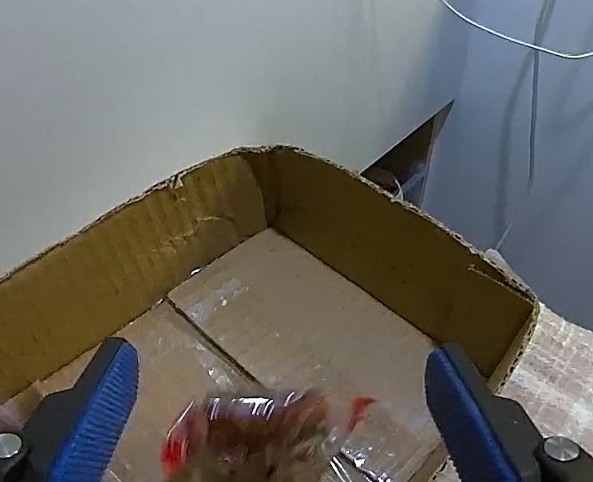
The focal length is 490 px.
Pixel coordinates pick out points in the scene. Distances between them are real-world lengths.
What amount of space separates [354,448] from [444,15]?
1.647ft

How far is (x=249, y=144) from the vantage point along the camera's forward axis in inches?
14.82

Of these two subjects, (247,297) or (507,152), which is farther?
(507,152)

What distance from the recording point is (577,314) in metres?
0.700

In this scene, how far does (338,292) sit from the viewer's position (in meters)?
0.258

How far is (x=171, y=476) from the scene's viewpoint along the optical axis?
18.7 cm

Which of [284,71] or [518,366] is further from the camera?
[284,71]

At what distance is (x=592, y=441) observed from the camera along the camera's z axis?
0.193 metres

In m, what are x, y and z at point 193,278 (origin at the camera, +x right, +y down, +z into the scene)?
(-0.055, 0.020, 0.262)

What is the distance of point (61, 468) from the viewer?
0.070 m

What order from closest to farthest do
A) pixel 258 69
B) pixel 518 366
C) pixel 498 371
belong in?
pixel 498 371 → pixel 518 366 → pixel 258 69

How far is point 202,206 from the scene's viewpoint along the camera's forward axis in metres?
0.252

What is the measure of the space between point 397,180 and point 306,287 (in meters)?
0.508

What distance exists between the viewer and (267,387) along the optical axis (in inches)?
8.61

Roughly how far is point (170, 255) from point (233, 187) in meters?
0.050

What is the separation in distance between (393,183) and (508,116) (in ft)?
0.640

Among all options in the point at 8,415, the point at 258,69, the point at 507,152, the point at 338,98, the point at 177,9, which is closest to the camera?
the point at 8,415

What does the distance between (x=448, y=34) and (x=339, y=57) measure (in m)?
0.226

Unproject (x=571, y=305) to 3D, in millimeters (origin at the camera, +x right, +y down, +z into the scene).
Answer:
(445, 107, 705)

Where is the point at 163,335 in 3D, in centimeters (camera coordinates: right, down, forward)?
(-6.7, 4.8, 23.9)

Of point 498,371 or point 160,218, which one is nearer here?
point 498,371

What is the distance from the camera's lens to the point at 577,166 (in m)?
0.586

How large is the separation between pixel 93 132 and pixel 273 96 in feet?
0.510
